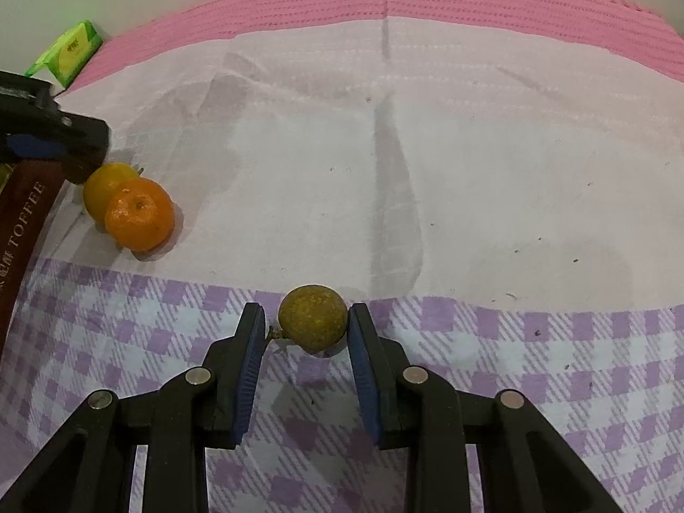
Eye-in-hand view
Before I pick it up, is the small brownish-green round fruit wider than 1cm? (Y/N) Y.
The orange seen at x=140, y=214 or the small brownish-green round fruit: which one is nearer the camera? The small brownish-green round fruit.
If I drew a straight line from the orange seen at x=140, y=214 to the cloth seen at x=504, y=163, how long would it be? 18.6cm.
